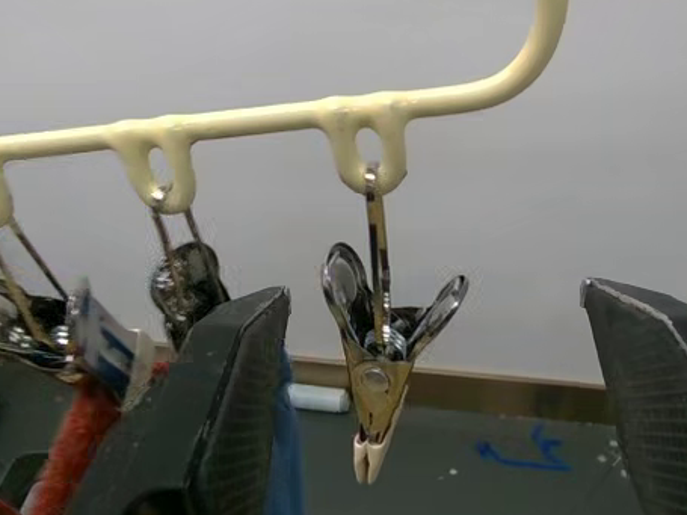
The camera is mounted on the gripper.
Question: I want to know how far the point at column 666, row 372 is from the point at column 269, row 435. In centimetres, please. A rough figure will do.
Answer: 6cm

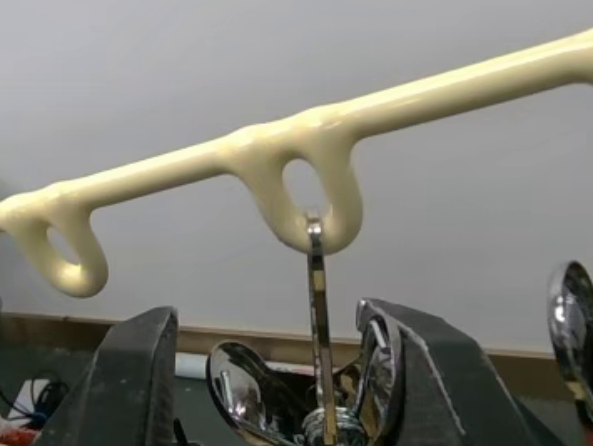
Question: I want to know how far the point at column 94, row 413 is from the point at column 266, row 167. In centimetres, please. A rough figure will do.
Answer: 4cm

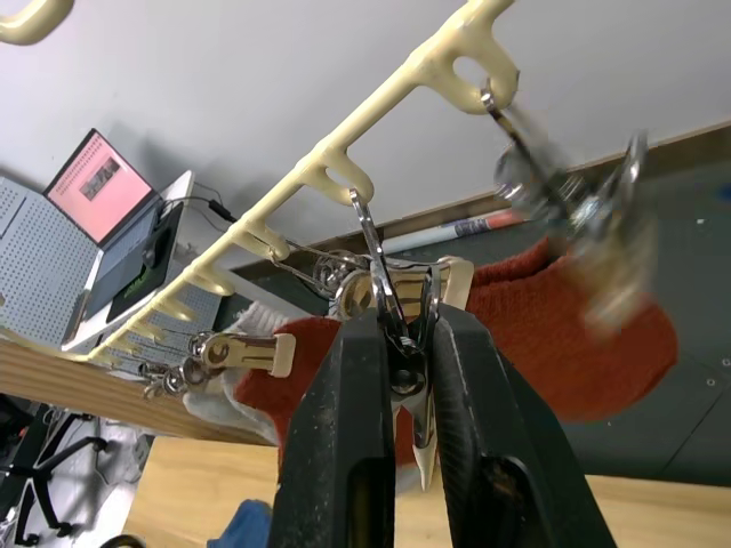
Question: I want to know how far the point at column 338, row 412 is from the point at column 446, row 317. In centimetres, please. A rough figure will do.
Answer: 3cm

